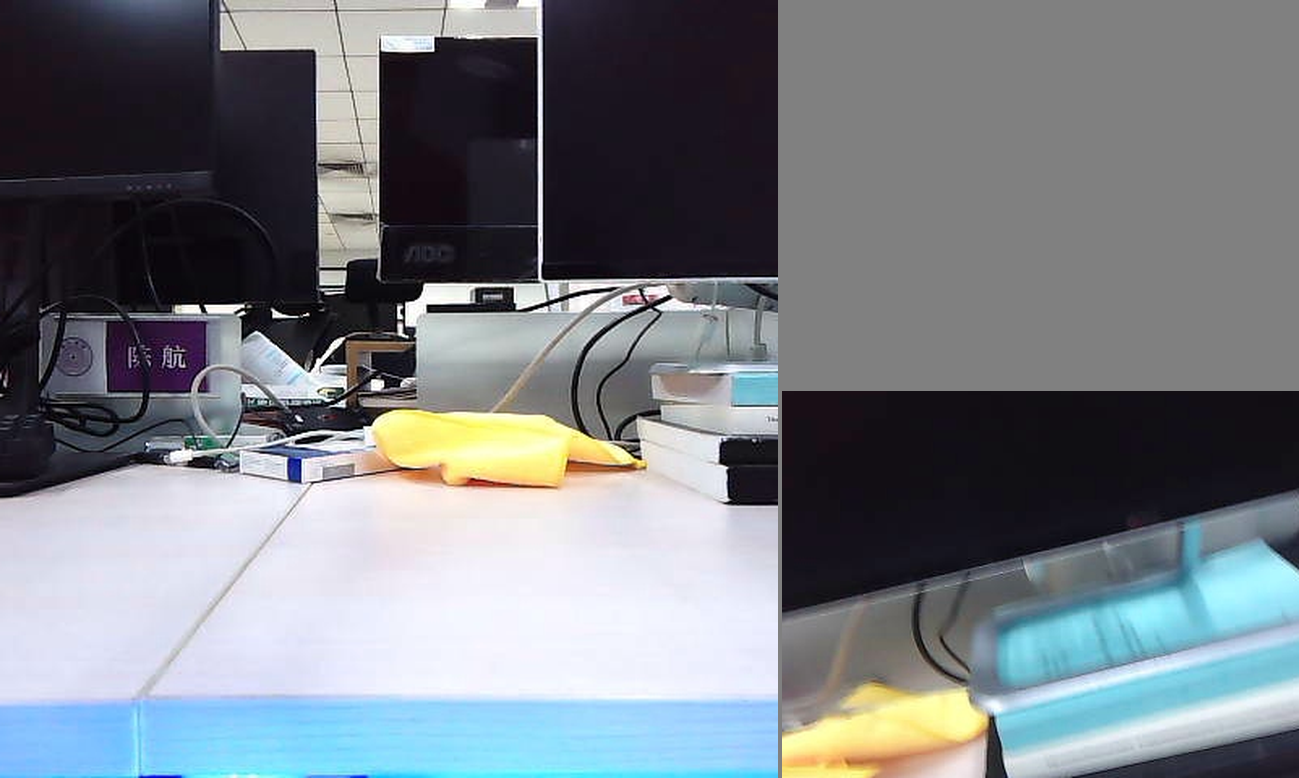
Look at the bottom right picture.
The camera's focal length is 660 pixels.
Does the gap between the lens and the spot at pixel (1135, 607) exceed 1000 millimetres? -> No.
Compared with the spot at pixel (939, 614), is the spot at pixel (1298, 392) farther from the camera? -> No.
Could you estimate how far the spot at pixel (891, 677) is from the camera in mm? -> 679 millimetres.
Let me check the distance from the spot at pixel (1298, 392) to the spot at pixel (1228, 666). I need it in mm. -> 188 millimetres.
